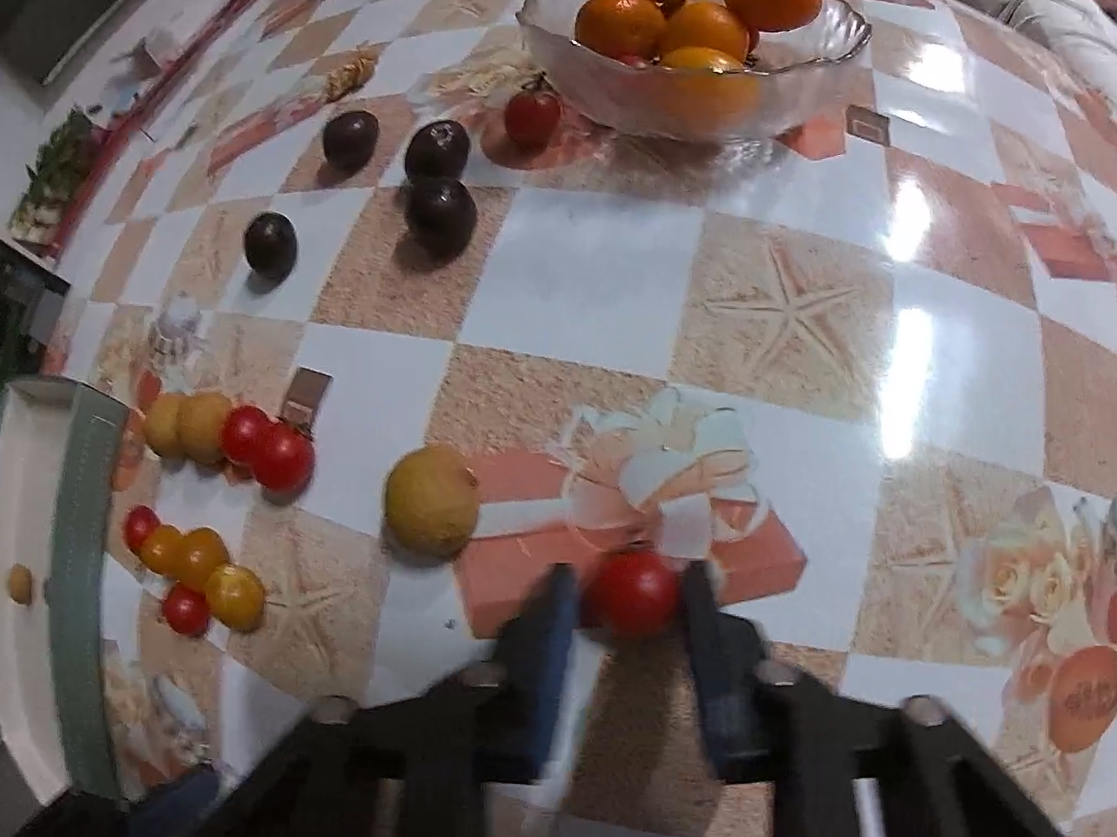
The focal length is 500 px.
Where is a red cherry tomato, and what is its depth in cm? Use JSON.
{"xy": [635, 592], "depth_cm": 11.1}
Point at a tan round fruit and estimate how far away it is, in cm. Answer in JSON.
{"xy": [431, 501], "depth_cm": 11.5}
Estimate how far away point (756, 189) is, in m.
0.155
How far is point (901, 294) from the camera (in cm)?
14.3
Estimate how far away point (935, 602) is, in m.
0.123
